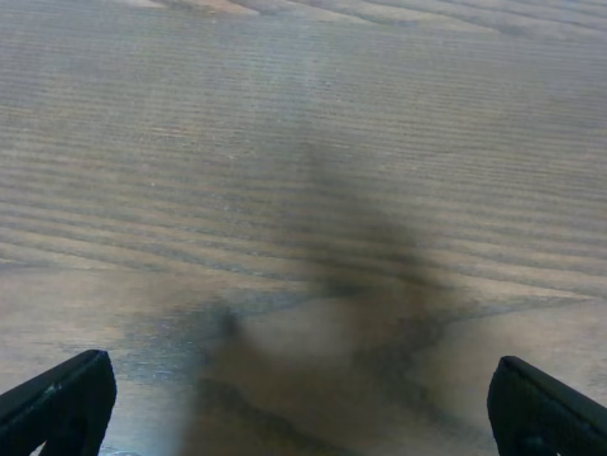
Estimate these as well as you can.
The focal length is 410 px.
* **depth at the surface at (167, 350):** 170 mm
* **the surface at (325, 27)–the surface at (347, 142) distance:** 92 mm
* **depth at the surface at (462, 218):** 206 mm
